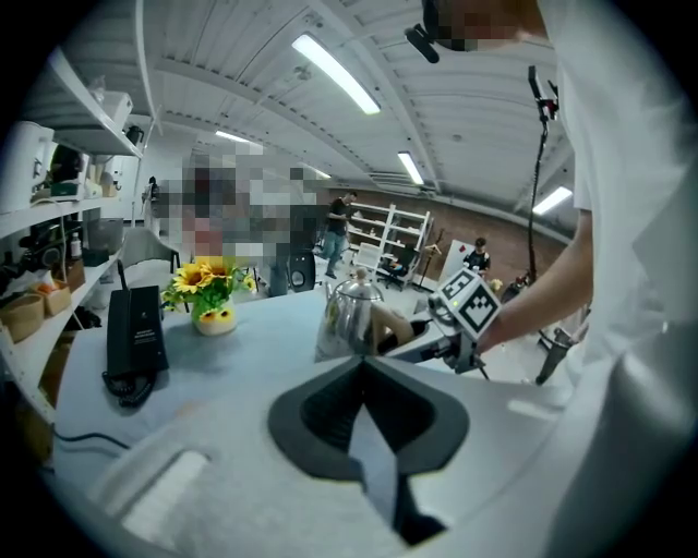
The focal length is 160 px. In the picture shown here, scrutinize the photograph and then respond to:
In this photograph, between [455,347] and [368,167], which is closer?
[455,347]

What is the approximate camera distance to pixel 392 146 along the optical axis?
2.680 m

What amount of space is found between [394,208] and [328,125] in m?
2.498

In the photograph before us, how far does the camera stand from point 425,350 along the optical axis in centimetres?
21.6

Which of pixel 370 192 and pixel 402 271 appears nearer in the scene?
pixel 402 271

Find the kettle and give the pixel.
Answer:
(351,316)

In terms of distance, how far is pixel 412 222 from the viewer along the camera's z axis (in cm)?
436.5

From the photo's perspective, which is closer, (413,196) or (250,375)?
(250,375)

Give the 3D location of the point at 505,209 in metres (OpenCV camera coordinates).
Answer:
(3.610, -1.639, 3.034)

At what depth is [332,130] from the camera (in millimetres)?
2534

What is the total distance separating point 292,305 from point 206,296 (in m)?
0.300

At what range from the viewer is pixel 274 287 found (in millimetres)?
1799

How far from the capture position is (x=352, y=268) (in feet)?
14.302

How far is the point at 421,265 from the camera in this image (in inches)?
164.83

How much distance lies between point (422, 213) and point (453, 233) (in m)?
0.998

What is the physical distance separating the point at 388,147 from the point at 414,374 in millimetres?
3801

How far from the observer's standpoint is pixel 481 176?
2489 mm

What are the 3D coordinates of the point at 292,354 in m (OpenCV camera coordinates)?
(-0.148, 0.180, 0.343)
